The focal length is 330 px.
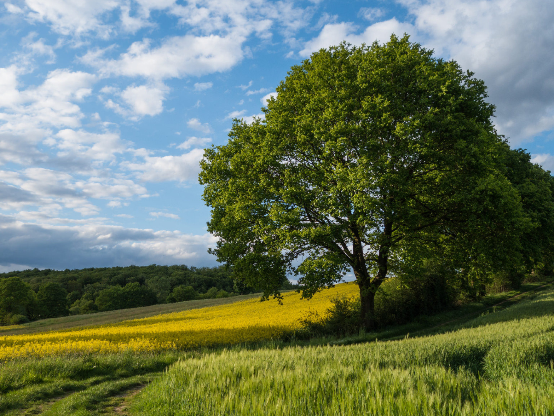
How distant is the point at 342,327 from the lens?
19.8m

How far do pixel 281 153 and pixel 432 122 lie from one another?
7909 mm

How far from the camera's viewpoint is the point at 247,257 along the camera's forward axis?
58.9 ft

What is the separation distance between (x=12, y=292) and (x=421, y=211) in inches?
3263

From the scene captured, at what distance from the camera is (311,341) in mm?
16618

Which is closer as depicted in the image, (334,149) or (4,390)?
(4,390)

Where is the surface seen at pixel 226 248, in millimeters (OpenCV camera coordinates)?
(-2840, 2319, 18996)

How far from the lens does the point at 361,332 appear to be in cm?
1773

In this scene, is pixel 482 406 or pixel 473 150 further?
pixel 473 150

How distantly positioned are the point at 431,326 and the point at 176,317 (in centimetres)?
2785

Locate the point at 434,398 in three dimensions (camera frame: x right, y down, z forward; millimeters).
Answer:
(1931, 2325, 3917)

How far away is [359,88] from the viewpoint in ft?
57.3

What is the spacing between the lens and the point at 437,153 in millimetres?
16373

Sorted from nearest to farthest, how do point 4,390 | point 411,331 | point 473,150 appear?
point 4,390 → point 473,150 → point 411,331

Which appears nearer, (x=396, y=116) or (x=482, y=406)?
(x=482, y=406)

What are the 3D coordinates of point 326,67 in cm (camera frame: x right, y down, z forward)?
(301, -842, 1952)

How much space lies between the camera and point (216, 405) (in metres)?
5.14

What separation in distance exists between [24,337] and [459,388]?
29.4 m

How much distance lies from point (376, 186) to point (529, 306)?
46.6ft

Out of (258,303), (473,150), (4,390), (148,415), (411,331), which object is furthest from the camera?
(258,303)

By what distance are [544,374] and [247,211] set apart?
13.8 metres

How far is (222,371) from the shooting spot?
22.5 ft

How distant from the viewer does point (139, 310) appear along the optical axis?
5262cm
